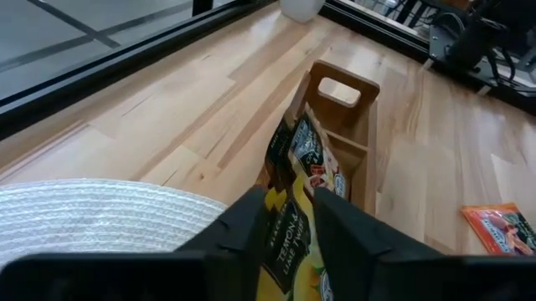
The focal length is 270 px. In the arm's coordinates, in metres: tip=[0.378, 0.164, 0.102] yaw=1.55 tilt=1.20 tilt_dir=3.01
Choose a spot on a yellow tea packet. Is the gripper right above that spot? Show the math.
Yellow tea packet: at (289, 230)
Going straight down, the gripper lands at: (277, 235)
Gap right in the image ≈ 0.006 m
Gap up in the image ≈ 0.003 m
Image right, in the arm's axes = (cos(yaw), sin(yaw)) = (cos(1.55), sin(1.55)) = (0.021, 1.000)
Image up, in the arm's axes = (-sin(yaw), cos(yaw)) = (-1.000, 0.021)
Move = gap right × image right + gap up × image up = 0.006 × (0.021, 1.000) + 0.003 × (-1.000, 0.021) = (-0.003, 0.006) m
Goal = tip + move = (0.378, 0.164) + (-0.003, 0.006) = (0.375, 0.170) m
Length of the move = √((-0.003)² + 0.006²) = 0.007 m
Lined up (within 0.02 m)? 0.007 < 0.02, so yes
